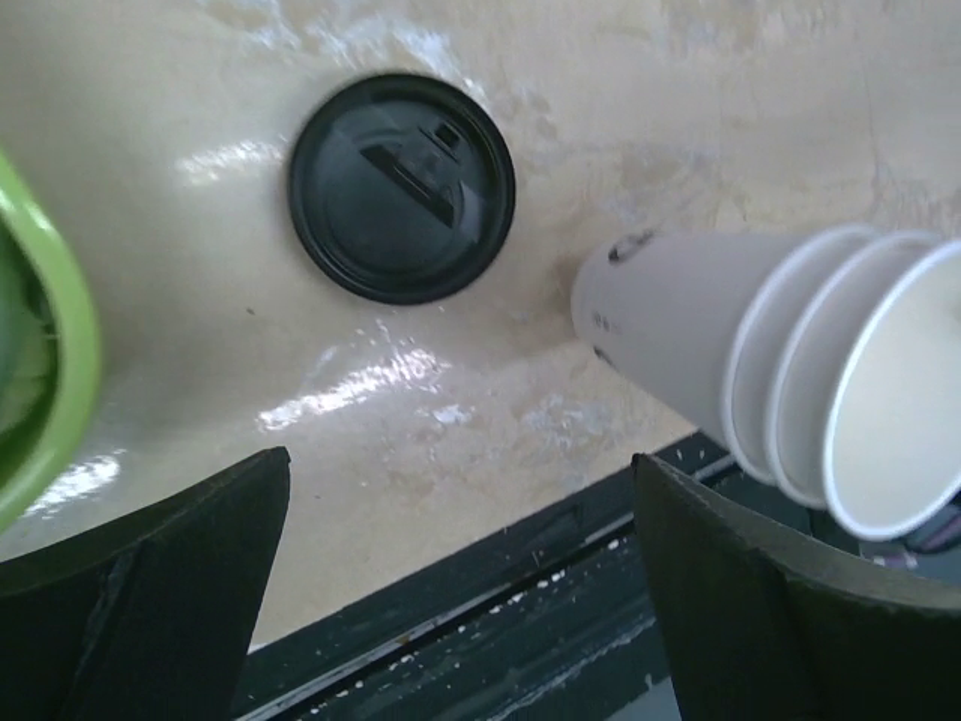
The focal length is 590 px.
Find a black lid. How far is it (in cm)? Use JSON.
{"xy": [401, 168], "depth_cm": 24.7}
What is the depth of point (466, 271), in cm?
26.0
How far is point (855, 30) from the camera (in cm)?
37.4
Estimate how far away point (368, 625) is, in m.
0.293
